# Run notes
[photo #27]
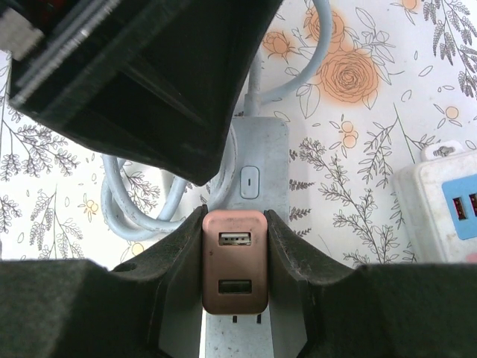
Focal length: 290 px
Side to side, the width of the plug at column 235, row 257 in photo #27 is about 2.4 centimeters.
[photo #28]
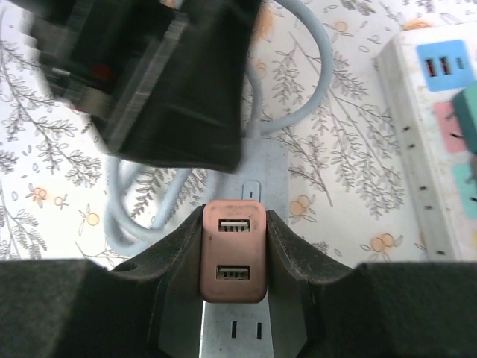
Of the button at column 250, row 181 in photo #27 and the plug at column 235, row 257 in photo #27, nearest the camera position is the plug.
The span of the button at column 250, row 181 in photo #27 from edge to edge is 1.0 centimeters.
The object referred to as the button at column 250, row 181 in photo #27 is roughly 1.8 centimeters long.
